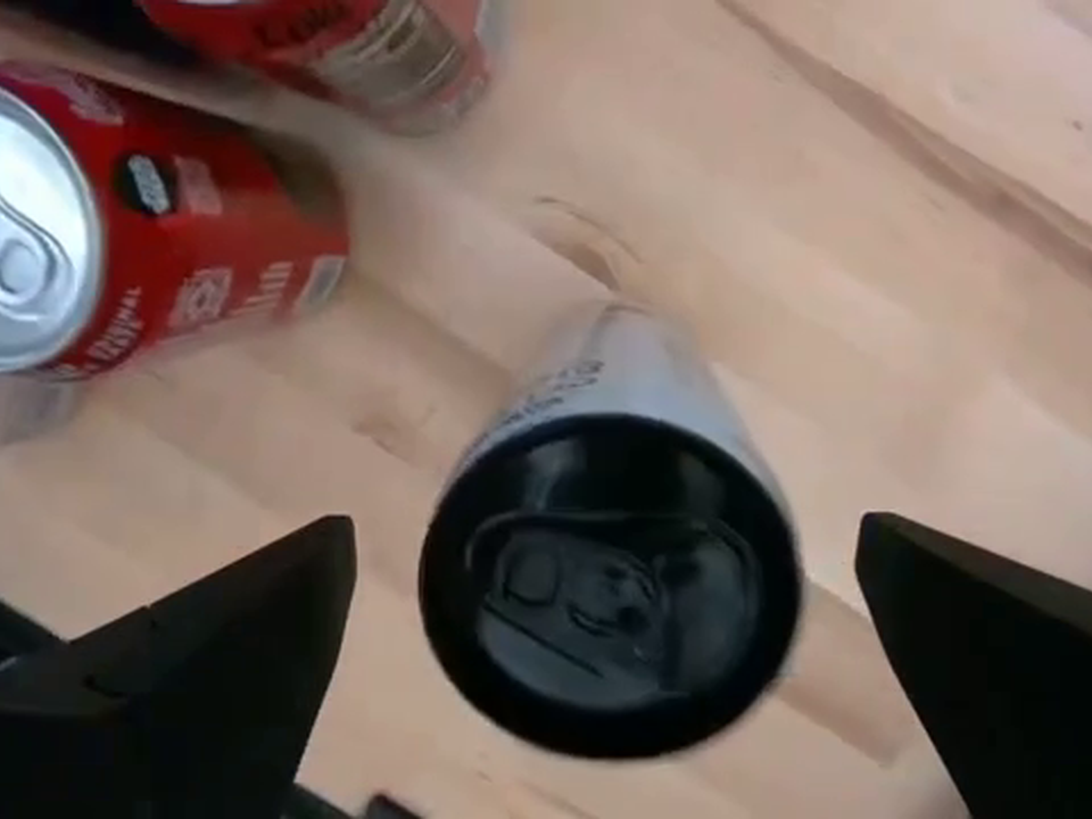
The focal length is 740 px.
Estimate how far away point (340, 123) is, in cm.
24.1
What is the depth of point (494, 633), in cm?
10.5
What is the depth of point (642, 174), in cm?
23.4
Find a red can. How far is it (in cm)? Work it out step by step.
Position in the image: (78, 228)
Edges: (79, 375), (98, 82)
Size in pixels = √((98 - 79)² + (375 - 82)²) = 294 px
Physical size ≈ 5.8 cm
Distance = focal length × physical size / size in pixels = 740 × 5.8 / 294 = 14.6 cm
